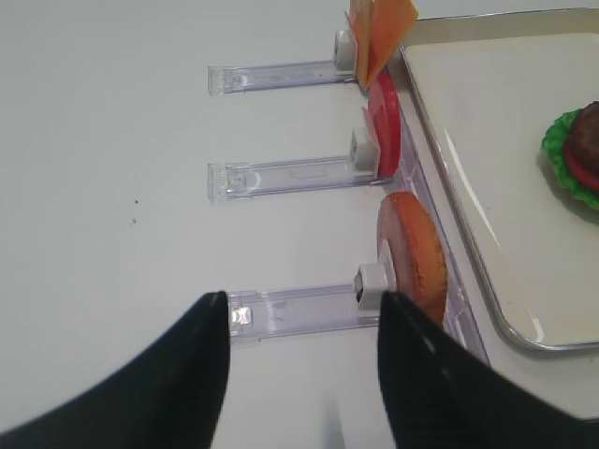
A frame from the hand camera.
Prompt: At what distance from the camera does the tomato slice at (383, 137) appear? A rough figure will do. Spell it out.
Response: Three hundred fifty-eight millimetres

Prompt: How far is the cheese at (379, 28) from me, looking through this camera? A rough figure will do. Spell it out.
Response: Four hundred twenty millimetres

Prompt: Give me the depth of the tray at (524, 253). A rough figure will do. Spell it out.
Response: Three hundred fifty-five millimetres

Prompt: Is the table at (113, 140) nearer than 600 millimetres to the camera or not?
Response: Yes

